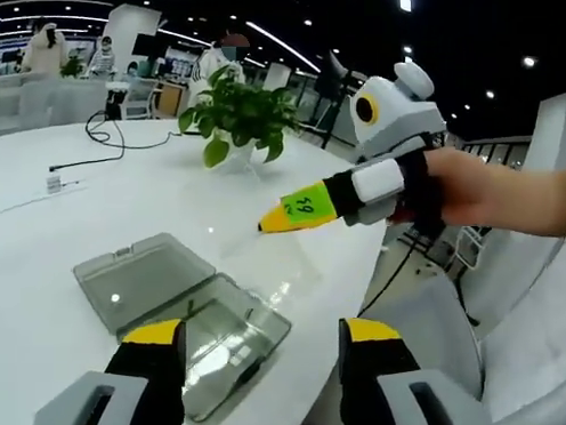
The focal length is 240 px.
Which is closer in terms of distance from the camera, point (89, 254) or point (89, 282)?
point (89, 282)

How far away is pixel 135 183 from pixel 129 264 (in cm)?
29.5

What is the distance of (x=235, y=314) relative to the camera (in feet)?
0.977

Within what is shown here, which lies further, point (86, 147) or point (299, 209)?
point (86, 147)

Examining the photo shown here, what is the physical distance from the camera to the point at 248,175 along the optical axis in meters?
0.776

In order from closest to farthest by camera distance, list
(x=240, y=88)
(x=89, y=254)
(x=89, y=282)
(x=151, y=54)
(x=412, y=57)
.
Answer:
(x=89, y=282), (x=89, y=254), (x=240, y=88), (x=151, y=54), (x=412, y=57)

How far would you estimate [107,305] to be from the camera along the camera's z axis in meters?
0.199

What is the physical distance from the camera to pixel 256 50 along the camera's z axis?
483.5 cm

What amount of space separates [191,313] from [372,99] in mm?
309

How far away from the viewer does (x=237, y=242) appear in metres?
0.446

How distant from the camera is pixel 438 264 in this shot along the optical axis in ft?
8.291

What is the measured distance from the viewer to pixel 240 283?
35.6 centimetres

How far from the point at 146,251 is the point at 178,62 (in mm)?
5429

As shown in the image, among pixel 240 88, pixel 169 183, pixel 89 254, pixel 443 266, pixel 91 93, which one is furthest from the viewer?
pixel 443 266

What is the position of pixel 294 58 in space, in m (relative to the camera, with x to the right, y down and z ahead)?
(0.366, -3.640, 4.885)

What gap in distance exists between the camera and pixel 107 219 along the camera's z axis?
0.349 m

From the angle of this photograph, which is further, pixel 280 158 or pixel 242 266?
pixel 280 158

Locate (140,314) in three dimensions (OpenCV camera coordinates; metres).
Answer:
(-0.151, 0.111, 0.210)

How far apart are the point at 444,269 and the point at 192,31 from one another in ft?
20.913

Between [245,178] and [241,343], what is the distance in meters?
0.550

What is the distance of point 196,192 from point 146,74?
3549 millimetres

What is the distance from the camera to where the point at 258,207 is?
0.600 m

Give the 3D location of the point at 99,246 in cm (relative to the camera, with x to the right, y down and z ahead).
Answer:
(-28.5, 5.2, 29.4)
